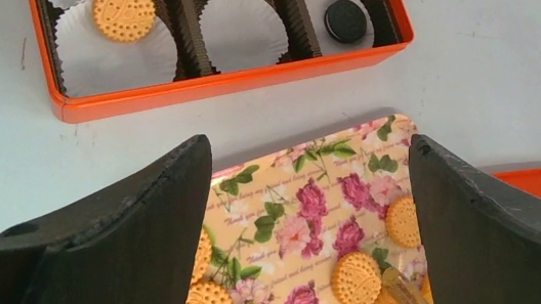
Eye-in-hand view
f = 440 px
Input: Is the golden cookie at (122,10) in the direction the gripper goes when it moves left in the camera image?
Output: yes
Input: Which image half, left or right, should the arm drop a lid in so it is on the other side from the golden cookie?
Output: right
